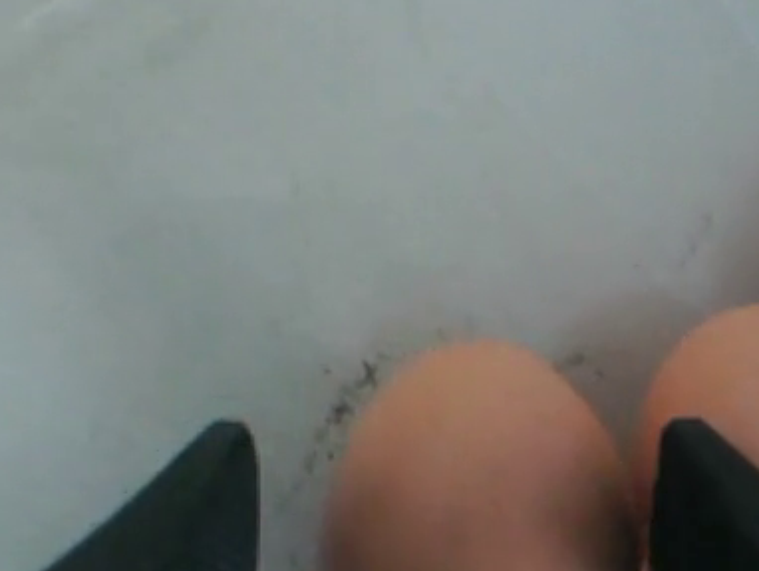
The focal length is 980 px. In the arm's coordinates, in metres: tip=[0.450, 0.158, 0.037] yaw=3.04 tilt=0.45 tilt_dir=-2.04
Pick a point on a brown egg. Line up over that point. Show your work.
Brown egg: pixel (483, 570)
Where the gripper would land: (468, 489)
Gap right in the picture ≈ 0.001 m
Gap up in the picture ≈ -0.008 m
Picture right, in the arm's axes = (cos(yaw), sin(yaw)) = (cos(3.04), sin(3.04)) = (-0.995, 0.101)
Picture up, in the arm's axes = (-sin(yaw), cos(yaw)) = (-0.101, -0.995)
Move = gap right * picture right + gap up * picture up = 0.001 * (-0.995, 0.101) + (-0.008) * (-0.101, -0.995) = (0.000, 0.008) m
New position = tip + move = (0.450, 0.158) + (0.000, 0.008) = (0.450, 0.166) m
Distance to move = sqrt(0.000^2 + 0.008^2) = 0.008 m
Lined up before the move (within 0.02 m)? 0.008 < 0.02, so yes
